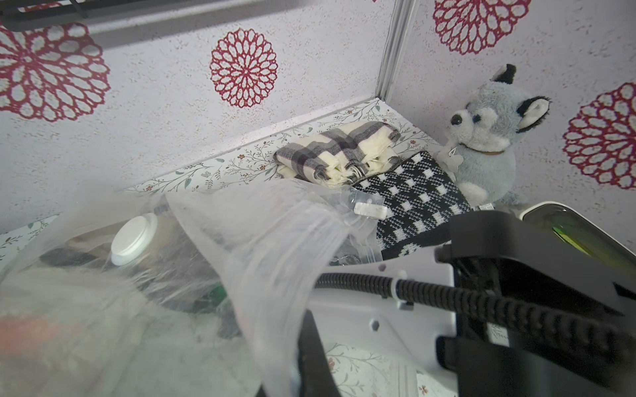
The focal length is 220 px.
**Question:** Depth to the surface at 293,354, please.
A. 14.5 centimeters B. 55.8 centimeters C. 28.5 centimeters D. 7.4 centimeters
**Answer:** D

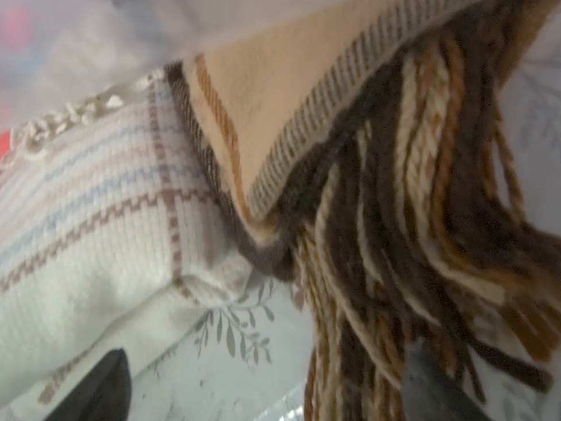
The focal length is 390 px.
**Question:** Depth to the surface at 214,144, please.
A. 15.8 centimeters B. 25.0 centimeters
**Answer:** A

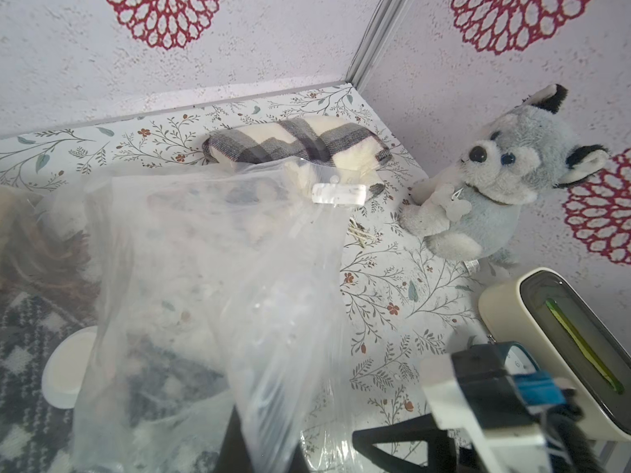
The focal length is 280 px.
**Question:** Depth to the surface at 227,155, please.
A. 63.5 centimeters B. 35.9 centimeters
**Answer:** B

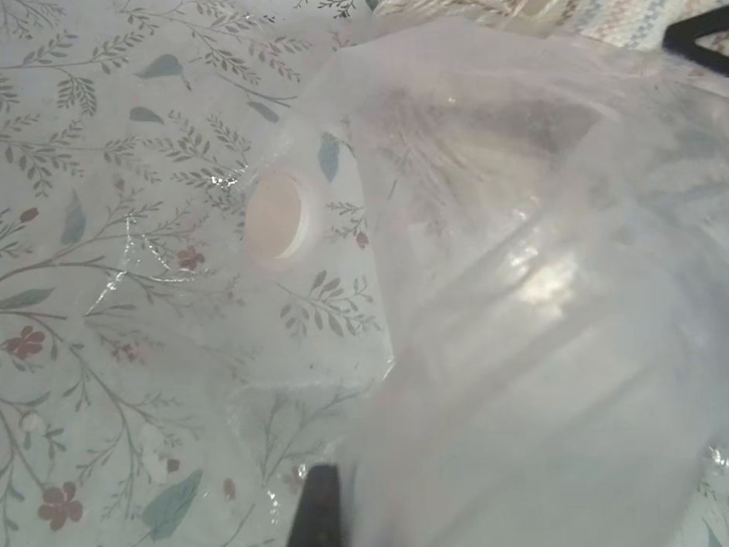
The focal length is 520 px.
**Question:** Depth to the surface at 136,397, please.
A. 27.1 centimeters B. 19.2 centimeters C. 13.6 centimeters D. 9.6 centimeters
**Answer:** A

